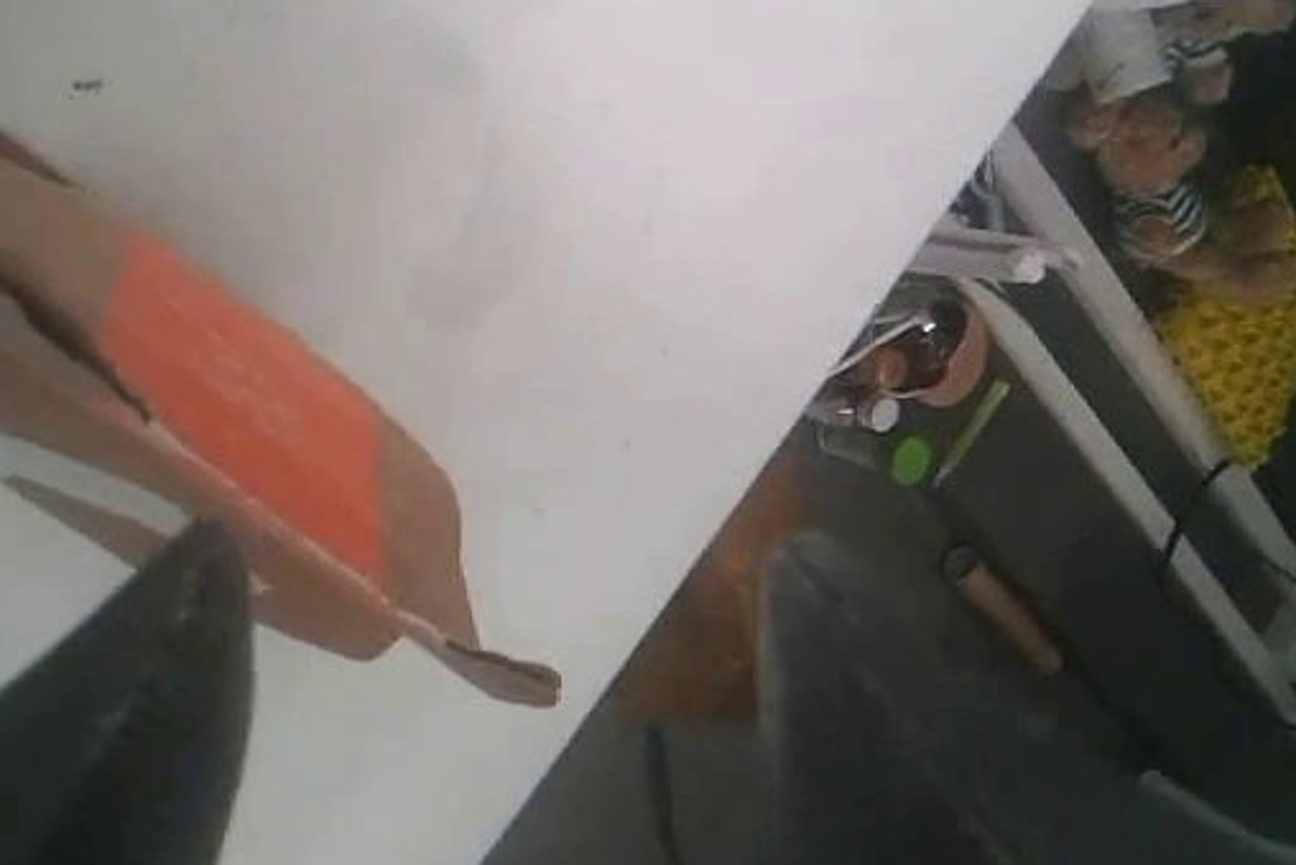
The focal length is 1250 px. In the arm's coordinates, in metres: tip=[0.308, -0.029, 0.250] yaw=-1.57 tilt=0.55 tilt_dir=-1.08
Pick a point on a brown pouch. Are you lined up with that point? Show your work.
Brown pouch: pixel (39, 330)
Where the gripper would land: (218, 432)
Offset right in the image ≈ -0.026 m
Offset up in the image ≈ 0.018 m
Image right, in the arm's axes = (cos(yaw), sin(yaw)) = (cos(-1.57), sin(-1.57)) = (0.001, -1.000)
Image up, in the arm's axes = (-sin(yaw), cos(yaw)) = (1.000, 0.001)
Move = offset right × image right + offset up × image up = -0.026 × (0.001, -1.000) + 0.018 × (1.000, 0.001) = (0.018, 0.026) m
New position = tip + move = (0.308, -0.029) + (0.018, 0.026) = (0.326, -0.003) m
Length of the move = √(0.018² + 0.026²) = 0.032 m
Lined up (within 0.02 m)? 0.032 ≥ 0.02, so no
